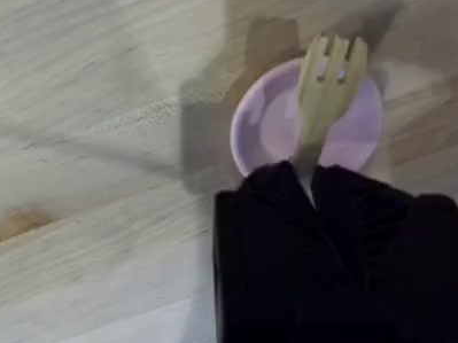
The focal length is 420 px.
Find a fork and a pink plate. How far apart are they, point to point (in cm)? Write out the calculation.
Fork: at (326, 83), depth ≈ 18.5 cm
Pink plate: at (271, 124), depth ≈ 21.6 cm
Gap in the image plane ≈ 2.6 cm
Depth gap = 21.6 - 18.5 = 3.1 cm
Straight-line distance = √(gap in the image plane² + depth gap²) = √(2.6² + 3.1²) = 4.0 cm
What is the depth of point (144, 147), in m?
0.220
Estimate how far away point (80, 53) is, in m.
0.193
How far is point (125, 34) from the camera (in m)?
0.191
